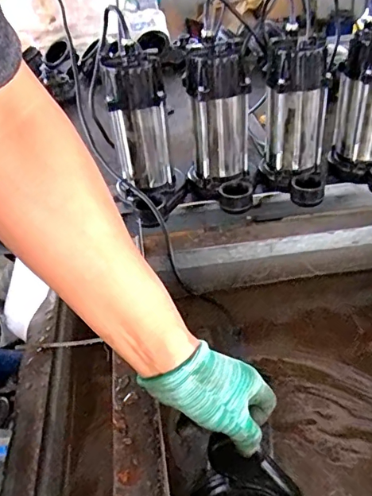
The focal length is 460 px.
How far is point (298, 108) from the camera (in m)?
0.692
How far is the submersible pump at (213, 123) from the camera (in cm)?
73.7
